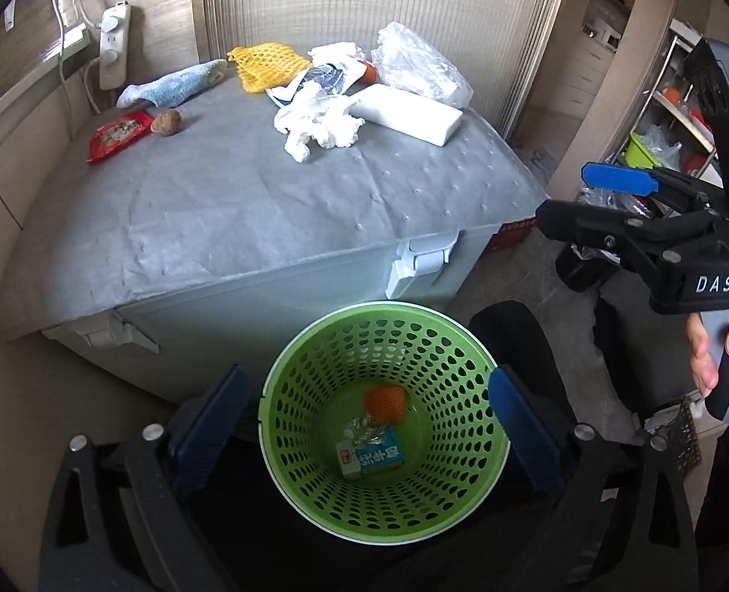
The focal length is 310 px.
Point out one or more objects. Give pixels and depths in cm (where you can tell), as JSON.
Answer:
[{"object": "brown nut", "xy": [167, 122], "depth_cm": 22.2}, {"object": "white foam block", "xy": [407, 115], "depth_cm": 24.2}, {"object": "blue sock", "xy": [170, 86], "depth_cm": 25.3}, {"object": "green perforated basket", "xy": [447, 362], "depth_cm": 38.0}, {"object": "clear bag", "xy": [418, 71]}, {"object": "shelf", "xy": [671, 128]}]

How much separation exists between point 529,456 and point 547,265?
1.33 meters

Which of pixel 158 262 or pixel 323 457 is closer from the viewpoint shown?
pixel 158 262

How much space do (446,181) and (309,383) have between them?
0.30 m

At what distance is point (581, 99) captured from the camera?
6.080ft

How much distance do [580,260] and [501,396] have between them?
118.6 cm

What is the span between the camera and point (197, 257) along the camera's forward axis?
17.7 centimetres

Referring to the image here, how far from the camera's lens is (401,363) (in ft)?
1.51

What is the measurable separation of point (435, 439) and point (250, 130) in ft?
1.65

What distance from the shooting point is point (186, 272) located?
0.17 meters

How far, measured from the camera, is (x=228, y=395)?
0.299 feet

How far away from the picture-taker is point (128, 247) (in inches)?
6.71

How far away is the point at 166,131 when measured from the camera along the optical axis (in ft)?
0.75

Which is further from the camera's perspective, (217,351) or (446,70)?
(217,351)

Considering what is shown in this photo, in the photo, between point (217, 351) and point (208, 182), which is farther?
point (217, 351)

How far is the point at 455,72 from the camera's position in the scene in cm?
23.0

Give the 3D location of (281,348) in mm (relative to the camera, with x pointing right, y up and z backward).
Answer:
(-108, -68, -387)

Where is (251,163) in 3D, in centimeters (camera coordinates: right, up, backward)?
(-9.0, 10.5, -21.6)
